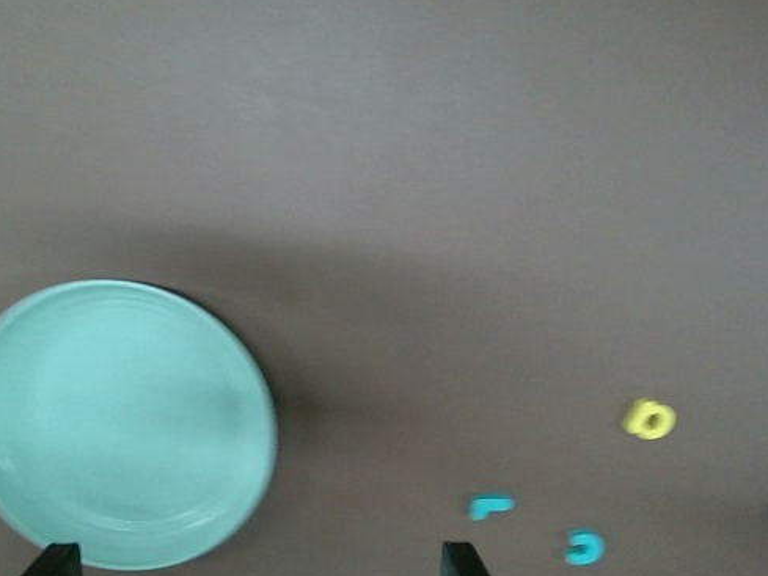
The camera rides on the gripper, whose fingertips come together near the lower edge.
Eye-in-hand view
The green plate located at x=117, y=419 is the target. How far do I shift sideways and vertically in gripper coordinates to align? left: 4.5 inches and down: 0.9 inches
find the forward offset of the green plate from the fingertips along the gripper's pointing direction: approx. 9.4 inches
